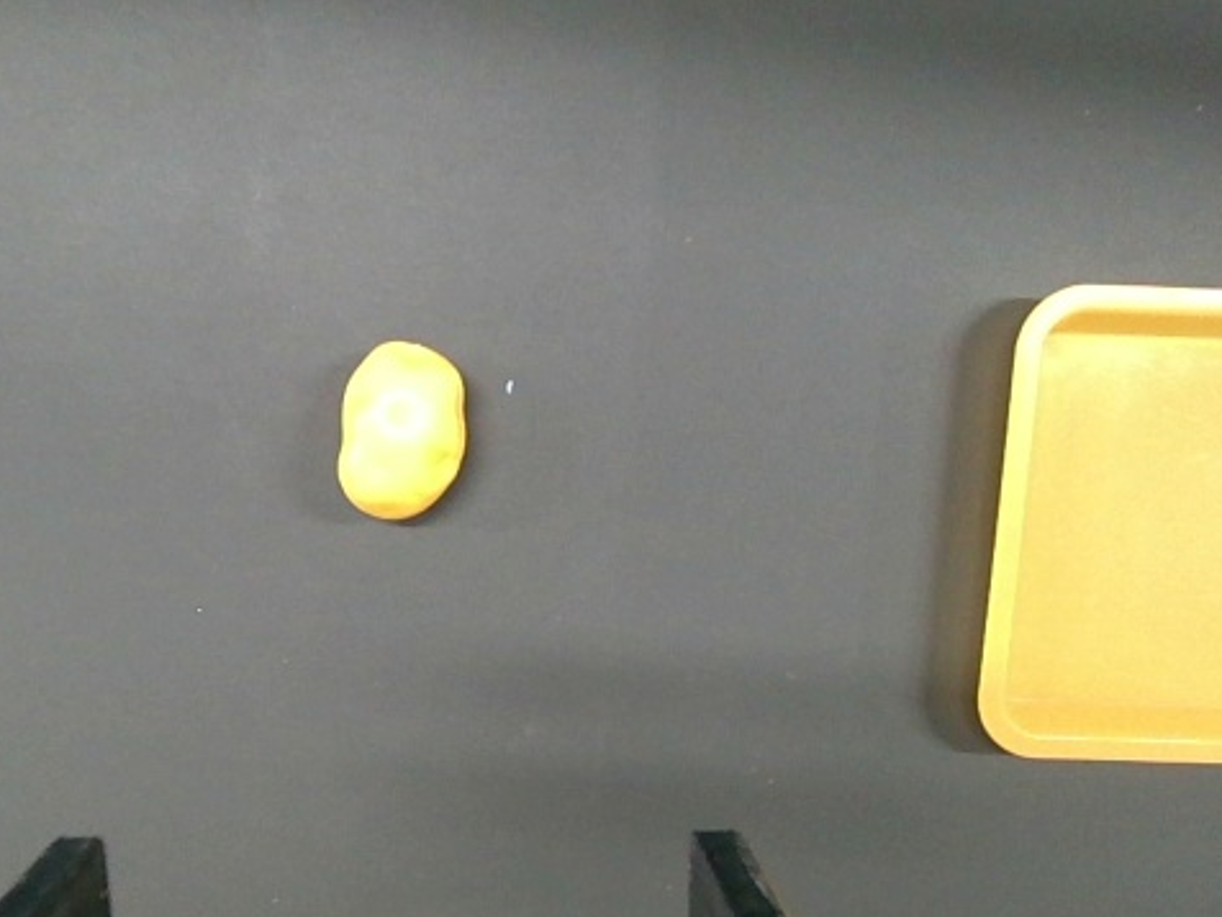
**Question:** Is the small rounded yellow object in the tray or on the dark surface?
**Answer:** On the dark surface

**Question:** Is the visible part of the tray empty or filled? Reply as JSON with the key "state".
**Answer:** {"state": "empty"}

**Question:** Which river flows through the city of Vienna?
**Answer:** The Danube

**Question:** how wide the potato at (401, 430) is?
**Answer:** 65 mm

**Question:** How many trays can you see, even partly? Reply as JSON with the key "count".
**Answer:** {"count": 1}

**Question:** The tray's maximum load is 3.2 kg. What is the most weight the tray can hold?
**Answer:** 3.2 kg

